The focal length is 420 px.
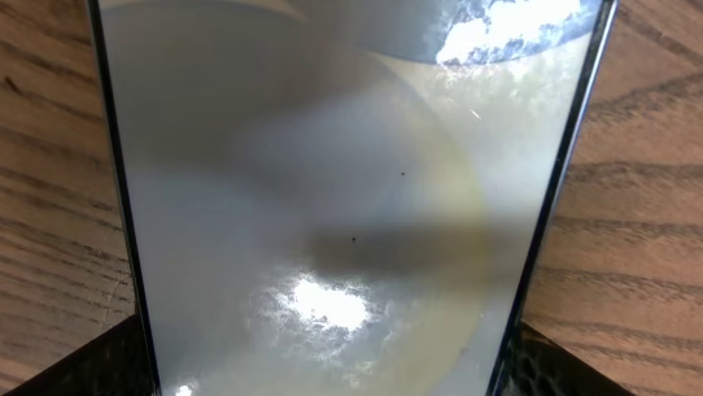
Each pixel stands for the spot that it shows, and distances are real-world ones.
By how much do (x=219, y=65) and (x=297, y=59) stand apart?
0.013 m

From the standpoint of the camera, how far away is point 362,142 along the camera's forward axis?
0.072 m

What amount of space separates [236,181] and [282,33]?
27mm

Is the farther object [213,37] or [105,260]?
[105,260]

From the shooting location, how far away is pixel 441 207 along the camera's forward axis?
7.7 cm

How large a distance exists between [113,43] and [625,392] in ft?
0.315

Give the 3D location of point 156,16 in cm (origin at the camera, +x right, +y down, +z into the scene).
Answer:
(-3.0, -2.8, 6.3)

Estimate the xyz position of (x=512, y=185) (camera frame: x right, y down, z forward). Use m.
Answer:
(0.028, -0.002, 0.075)

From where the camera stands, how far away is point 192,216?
0.078m

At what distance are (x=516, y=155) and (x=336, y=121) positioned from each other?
0.103 ft

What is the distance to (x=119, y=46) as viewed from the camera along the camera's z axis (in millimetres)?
65

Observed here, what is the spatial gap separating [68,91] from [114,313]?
50 millimetres

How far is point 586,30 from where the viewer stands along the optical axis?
6.5 cm

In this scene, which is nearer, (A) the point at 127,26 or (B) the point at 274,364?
(A) the point at 127,26

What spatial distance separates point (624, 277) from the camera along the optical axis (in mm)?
92

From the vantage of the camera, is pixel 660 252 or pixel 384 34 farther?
pixel 660 252

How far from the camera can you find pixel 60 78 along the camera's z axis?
7.0 centimetres

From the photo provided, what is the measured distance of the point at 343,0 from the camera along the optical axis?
0.203 ft

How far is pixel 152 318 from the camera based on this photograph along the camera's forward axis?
0.290 feet

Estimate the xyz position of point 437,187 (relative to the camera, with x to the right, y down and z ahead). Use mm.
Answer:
(15, -2, 76)

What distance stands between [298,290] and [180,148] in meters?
0.035
